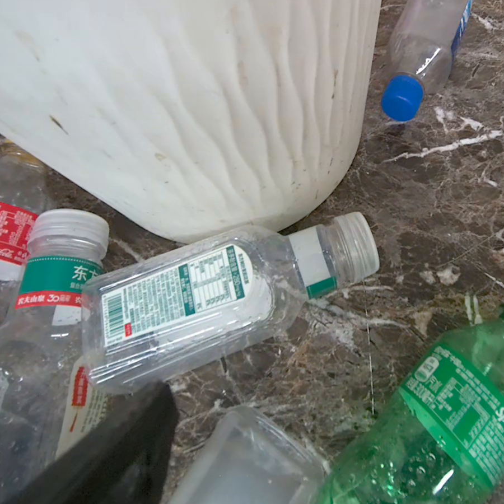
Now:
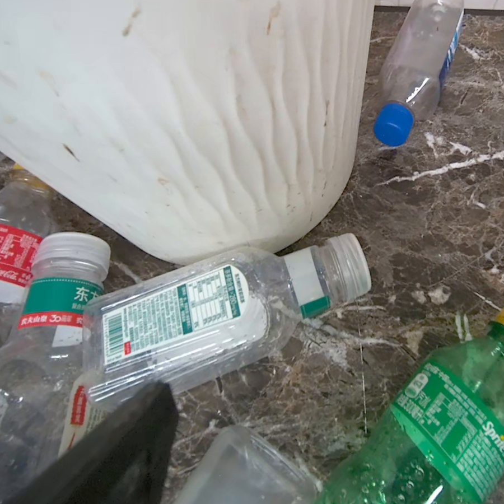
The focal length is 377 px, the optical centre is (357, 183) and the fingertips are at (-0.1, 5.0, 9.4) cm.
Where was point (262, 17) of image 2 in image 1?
out of view
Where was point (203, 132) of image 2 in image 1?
[201, 102]
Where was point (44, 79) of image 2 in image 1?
[23, 42]
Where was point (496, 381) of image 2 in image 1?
out of view
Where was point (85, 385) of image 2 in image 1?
[86, 366]
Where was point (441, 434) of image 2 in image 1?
[452, 419]
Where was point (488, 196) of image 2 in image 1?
[500, 173]
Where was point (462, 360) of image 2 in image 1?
[472, 343]
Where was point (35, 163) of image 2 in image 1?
[20, 135]
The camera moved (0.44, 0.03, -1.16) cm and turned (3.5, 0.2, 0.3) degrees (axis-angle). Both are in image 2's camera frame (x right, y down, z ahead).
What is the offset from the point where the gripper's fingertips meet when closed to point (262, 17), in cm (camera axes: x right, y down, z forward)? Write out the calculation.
In image 1: out of view, so can't triangulate
Estimated depth ~ 12.7 cm
Right of the camera ~ -3.2 cm
Down from the camera ~ -5.3 cm
Offset = (right, down, depth) - fingertips = (-3.2, -5.3, 12.7) - (-0.1, 5.0, 9.4) = (-3.1, -10.3, 3.3) cm
Would the fingertips close on that exact spot? no
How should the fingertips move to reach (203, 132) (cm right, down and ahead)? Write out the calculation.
In image 1: (201, 102)
Lens distortion: small
Corrected for the turn = (201, 102) rotated by (-3.5, -0.2, -0.3) degrees = (201, 127)
Disparity in y = 127 - 132 = -5 px, too small to triangulate
Estimated depth ~ 15.3 cm
Right of the camera ~ -6.3 cm
Down from the camera ~ -1.9 cm
Offset = (right, down, depth) - fingertips = (-6.3, -1.9, 15.3) - (-0.1, 5.0, 9.4) = (-6.2, -6.9, 5.9) cm
Would the fingertips close on that exact spot? no
